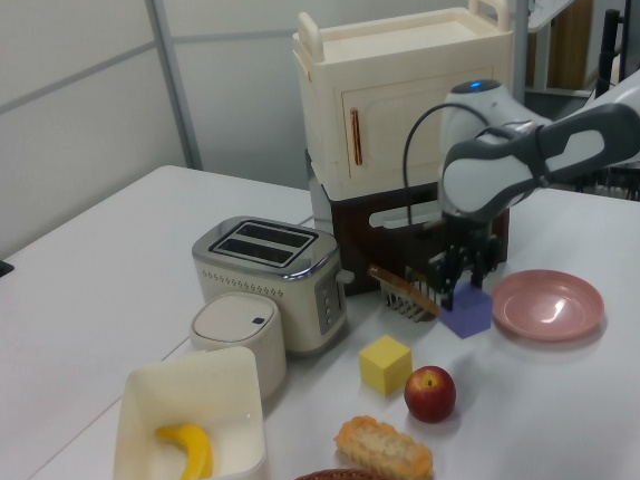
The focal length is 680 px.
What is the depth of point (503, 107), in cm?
87.3
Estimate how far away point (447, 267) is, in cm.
105.4
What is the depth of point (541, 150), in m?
0.739
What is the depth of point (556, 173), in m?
0.739
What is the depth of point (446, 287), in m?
1.045
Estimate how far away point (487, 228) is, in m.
0.991
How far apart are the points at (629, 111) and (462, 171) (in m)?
0.202
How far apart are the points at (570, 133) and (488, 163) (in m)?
0.104
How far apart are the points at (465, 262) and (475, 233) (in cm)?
5.9
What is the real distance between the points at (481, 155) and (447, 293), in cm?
31.3
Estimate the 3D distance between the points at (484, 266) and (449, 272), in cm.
5.8
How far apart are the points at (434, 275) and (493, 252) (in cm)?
11.7
